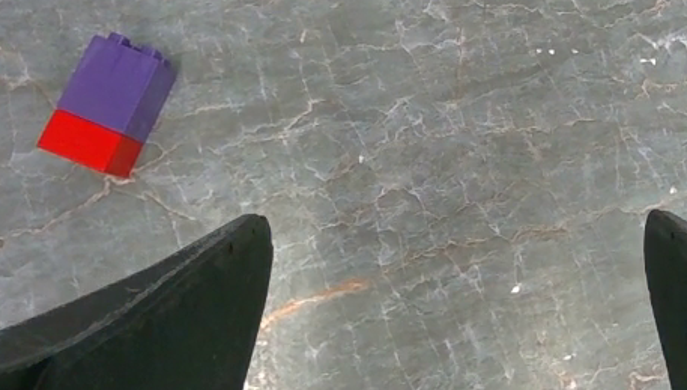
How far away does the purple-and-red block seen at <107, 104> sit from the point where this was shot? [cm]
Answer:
31.6 centimetres
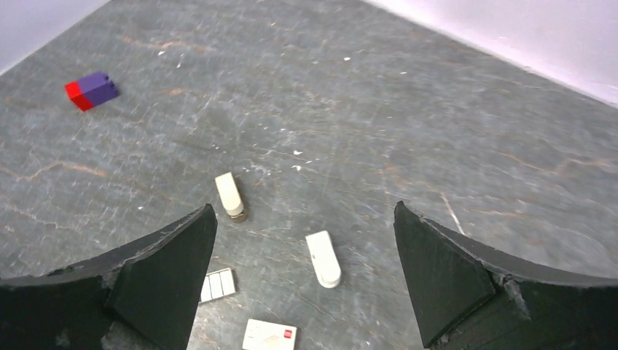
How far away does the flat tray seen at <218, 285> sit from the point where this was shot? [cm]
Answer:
37.3 centimetres
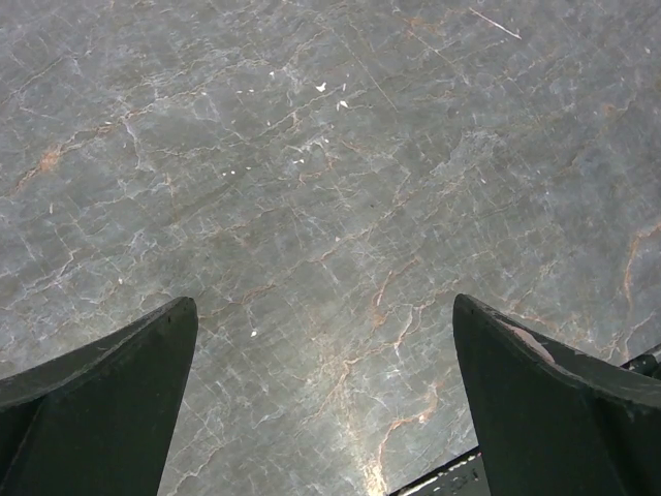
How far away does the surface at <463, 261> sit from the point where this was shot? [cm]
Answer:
42.1 centimetres
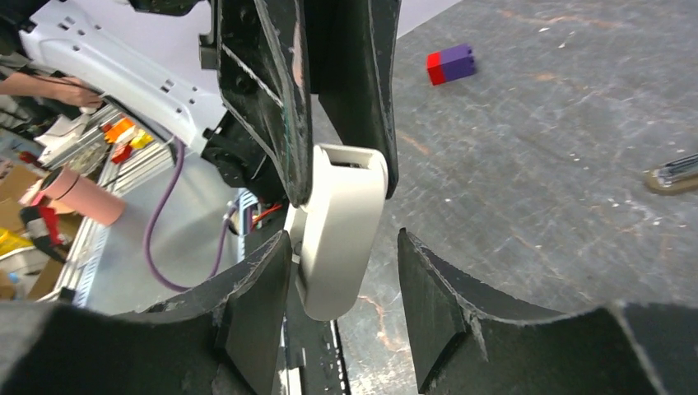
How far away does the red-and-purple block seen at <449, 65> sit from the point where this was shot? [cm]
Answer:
48.4 centimetres
